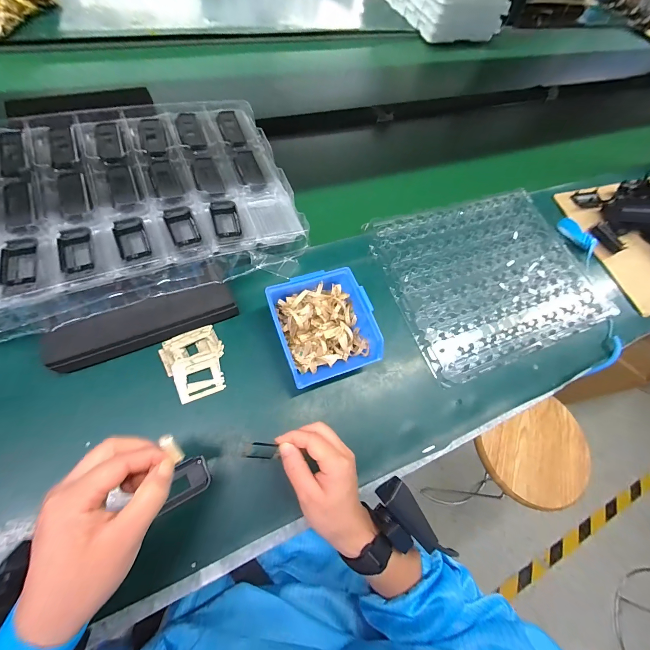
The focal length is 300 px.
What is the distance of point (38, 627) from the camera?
172 millimetres

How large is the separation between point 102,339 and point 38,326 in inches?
2.45

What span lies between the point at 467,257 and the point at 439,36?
79.2cm

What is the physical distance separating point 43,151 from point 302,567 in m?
0.666

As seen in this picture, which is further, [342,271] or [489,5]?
[489,5]

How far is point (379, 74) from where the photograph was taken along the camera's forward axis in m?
0.918

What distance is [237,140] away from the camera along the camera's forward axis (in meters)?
0.490

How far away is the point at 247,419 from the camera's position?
1.257 ft

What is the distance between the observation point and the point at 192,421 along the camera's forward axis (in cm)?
36.6

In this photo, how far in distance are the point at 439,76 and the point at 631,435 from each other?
161.9 cm

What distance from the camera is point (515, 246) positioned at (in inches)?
21.86

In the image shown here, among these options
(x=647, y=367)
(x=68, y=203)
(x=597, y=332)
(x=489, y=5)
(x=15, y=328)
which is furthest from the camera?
(x=647, y=367)

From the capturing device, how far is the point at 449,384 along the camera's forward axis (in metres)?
0.433

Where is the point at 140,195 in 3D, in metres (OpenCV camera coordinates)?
(-0.253, -0.178, 0.407)

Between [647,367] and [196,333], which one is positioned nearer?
[196,333]

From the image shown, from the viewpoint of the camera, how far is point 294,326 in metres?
0.394

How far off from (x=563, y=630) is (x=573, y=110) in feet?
6.492

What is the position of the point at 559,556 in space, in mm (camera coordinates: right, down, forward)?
(855, 844, 1079)

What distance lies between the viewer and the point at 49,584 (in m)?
0.178

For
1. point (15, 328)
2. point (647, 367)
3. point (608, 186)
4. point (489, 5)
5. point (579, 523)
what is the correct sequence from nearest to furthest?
point (15, 328)
point (608, 186)
point (489, 5)
point (647, 367)
point (579, 523)

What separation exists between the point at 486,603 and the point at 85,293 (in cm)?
54.9

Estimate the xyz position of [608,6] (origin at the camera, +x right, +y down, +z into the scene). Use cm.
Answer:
(117.5, -132.2, 122.9)

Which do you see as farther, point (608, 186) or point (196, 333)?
point (608, 186)
